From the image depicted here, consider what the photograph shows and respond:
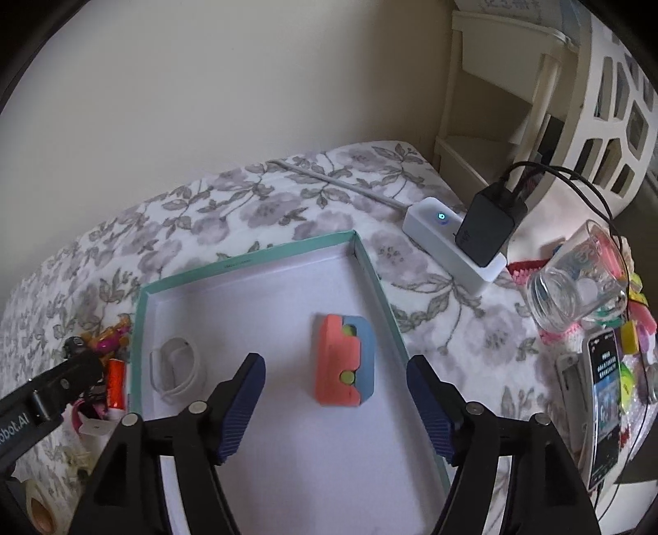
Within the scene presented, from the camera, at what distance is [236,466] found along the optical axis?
0.153 m

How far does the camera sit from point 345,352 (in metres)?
0.181

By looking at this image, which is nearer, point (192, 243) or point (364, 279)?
point (364, 279)

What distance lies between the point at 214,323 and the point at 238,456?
0.123 meters

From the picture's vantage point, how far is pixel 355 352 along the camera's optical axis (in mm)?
181

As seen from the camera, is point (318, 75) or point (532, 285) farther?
point (318, 75)

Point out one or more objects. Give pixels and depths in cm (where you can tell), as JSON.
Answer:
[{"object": "orange tube", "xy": [116, 383]}, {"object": "shallow teal-rimmed box lid", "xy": [255, 257], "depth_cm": 23.0}, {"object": "white power strip", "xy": [452, 243], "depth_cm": 22.5}, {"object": "orange-and-blue block toy", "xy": [346, 360], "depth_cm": 17.8}, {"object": "white smartwatch", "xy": [177, 371], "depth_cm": 19.4}, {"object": "white shelf", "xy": [495, 79]}]

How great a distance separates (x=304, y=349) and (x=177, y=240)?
22.8 centimetres

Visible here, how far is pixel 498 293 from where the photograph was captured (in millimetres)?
227

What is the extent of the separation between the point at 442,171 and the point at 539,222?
0.260 m

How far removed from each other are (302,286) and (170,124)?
0.357 meters

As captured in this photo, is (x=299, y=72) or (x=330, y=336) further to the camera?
(x=299, y=72)

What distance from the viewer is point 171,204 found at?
1.075 ft

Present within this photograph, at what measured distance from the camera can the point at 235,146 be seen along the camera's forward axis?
0.346 metres

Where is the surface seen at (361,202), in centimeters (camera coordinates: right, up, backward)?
(3.4, 10.8, -30.0)

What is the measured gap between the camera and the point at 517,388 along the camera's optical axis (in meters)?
0.174

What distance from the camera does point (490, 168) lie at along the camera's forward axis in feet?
1.520

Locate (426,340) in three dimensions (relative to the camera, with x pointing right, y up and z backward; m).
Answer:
(0.080, -0.045, -0.207)
